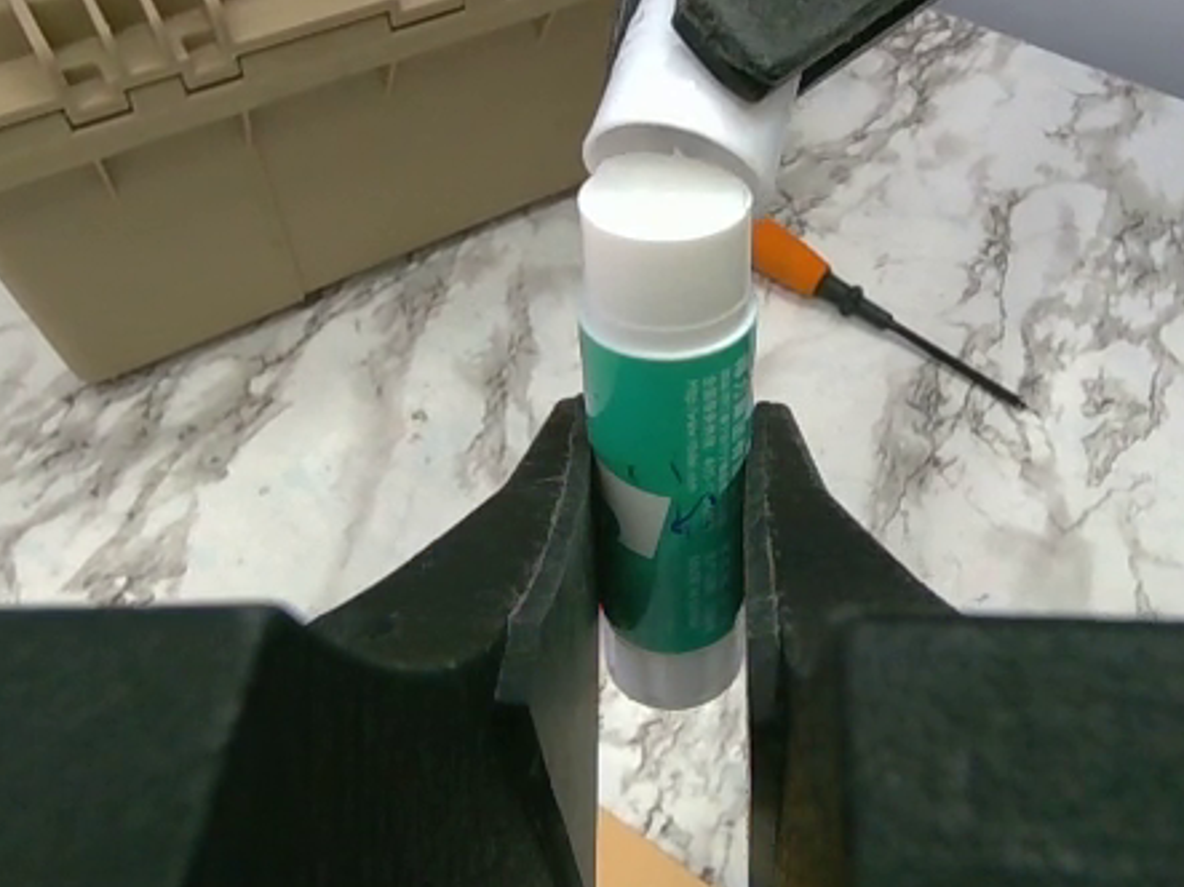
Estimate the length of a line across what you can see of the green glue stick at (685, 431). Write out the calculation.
Physical span ≈ 1.8 cm
Opposite edges: (588, 433), (748, 430)
Apparent span = √((748 - 588)² + (433 - 430)²) = 160 px
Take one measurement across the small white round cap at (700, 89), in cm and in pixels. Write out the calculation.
Physical span ≈ 1.9 cm
Opposite edges: (612, 68), (789, 111)
Apparent span = √((789 - 612)² + (111 - 68)²) = 182 px
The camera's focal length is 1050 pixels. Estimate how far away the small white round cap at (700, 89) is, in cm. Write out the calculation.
Distance from the camera = focal length × physical span / apparent span = 1050 × 1.9 / 182 = 11.0 cm
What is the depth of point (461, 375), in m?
0.52
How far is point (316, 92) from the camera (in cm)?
43.4
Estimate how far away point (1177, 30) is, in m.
0.73
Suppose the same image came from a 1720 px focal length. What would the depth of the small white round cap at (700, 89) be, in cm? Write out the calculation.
Distance from the camera = focal length × physical span / apparent span = 1720 × 1.9 / 182 = 18.0 cm
